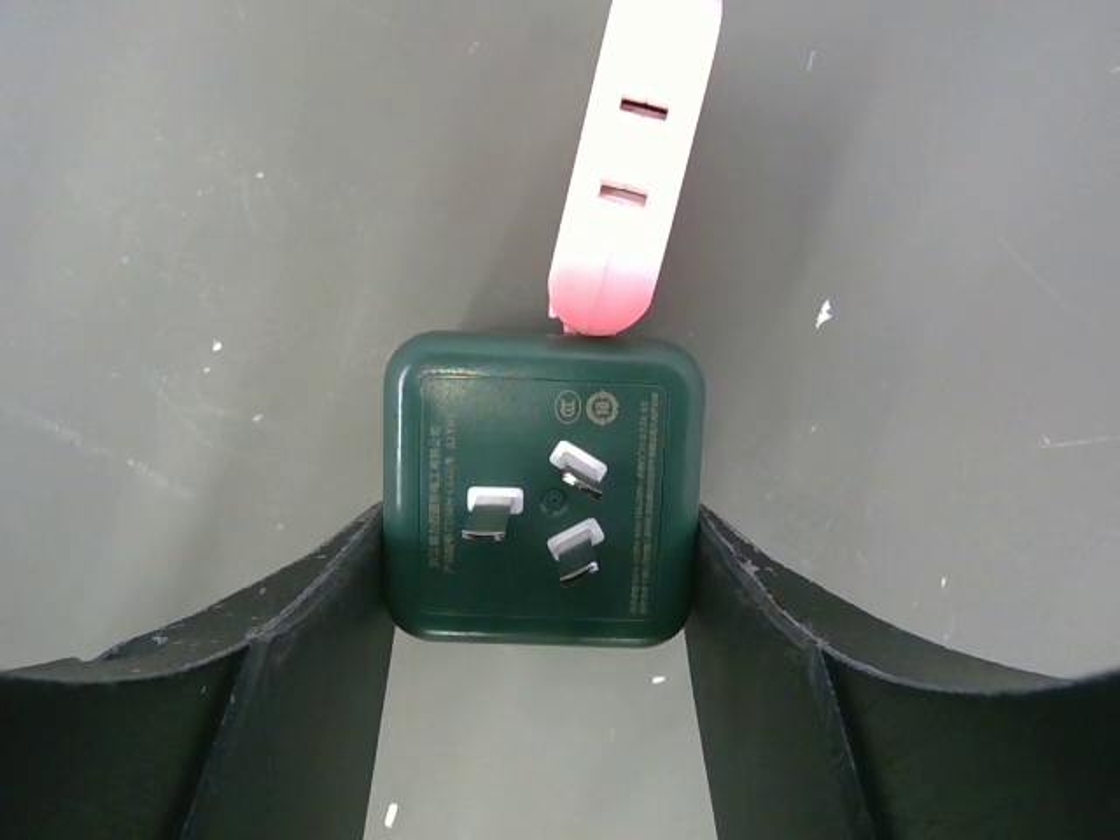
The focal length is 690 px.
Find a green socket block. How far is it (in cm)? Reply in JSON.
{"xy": [480, 406], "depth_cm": 11.8}
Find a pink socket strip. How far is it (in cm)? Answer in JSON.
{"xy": [658, 42], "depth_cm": 10.1}
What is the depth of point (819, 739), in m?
0.072
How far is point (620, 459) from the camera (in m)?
0.119
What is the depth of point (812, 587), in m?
0.098
